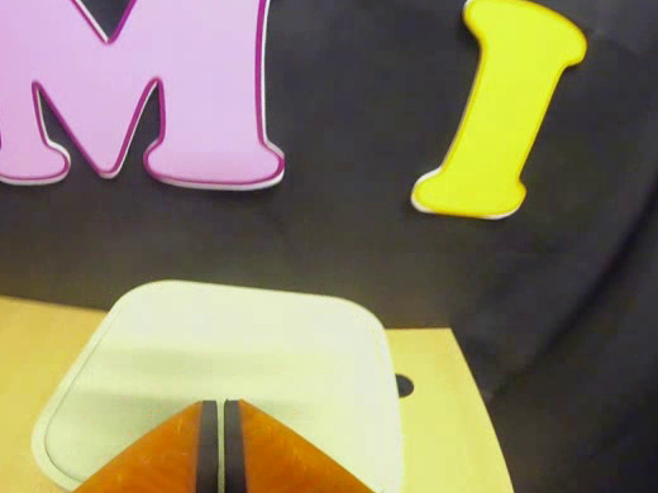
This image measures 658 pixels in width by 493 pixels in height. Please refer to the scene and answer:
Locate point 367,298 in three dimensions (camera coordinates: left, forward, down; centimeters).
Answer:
(-5.9, 60.0, 8.7)

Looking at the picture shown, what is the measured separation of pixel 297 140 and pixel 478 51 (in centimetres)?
21.9

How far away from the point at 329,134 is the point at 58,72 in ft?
0.917

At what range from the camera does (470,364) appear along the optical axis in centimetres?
75.5

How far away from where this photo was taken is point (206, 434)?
117 millimetres

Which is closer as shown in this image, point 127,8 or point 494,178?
point 127,8

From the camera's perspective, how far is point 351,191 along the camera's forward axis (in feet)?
1.479

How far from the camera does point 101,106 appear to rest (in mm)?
328

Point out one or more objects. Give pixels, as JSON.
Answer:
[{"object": "garbage bin", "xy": [227, 373]}]

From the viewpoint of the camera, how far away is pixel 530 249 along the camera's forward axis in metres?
0.551

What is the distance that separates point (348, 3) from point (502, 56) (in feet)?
0.554

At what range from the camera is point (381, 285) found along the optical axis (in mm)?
576

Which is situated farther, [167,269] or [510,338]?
[510,338]

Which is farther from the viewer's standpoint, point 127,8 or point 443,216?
point 443,216

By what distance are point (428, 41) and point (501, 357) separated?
2.216 feet

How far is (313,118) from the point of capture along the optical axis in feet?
1.250

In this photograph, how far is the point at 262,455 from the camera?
107mm

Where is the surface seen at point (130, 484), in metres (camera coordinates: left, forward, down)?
(0.045, 0.079, 0.072)
